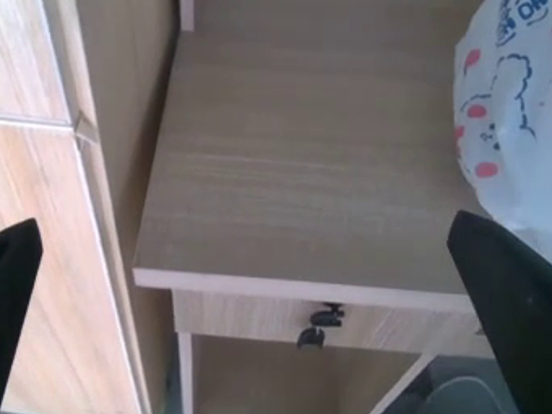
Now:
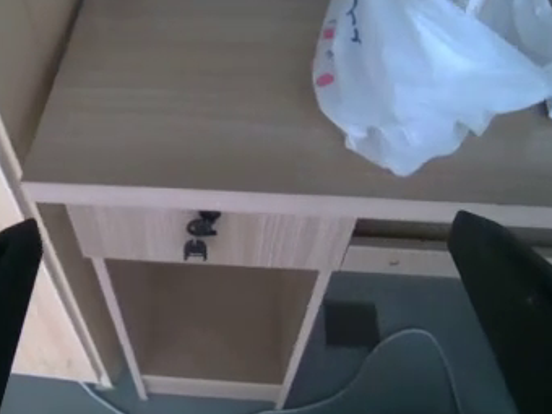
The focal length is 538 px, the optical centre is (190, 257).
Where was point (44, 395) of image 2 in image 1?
out of view
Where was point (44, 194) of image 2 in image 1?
[151, 279]
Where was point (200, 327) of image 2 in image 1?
[253, 375]
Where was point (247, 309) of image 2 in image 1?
[301, 357]
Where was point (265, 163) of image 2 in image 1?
[406, 253]
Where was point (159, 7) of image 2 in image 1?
[260, 59]
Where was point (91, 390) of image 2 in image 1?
out of view
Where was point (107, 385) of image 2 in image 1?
out of view
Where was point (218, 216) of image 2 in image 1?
[347, 307]
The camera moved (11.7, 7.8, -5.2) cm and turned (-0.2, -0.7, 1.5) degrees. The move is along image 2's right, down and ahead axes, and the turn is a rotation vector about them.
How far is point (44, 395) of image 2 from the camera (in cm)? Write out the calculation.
Same point in image 1: out of view, so can't triangulate
Estimated depth ≈ 112.5 cm
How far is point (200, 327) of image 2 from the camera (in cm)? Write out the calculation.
Same point in image 1: (253, 375)
Lens distortion: small
With the camera's turn undone = (253, 375) rotated by (0.2, 0.7, -1.5) degrees = (263, 371)
Parallax in x = 263 - 200 = 63 px
Pixels from centre = 263 - 190 = 73 px
Depth = (focal length · move right - pixels from centre · move ahead) / parallax = (538 · 11.7 - 73 · (-5.2)) / 63 = (6294.6 - (-379.6)) / 63 = 6674.2 / 63 = 105.9 cm
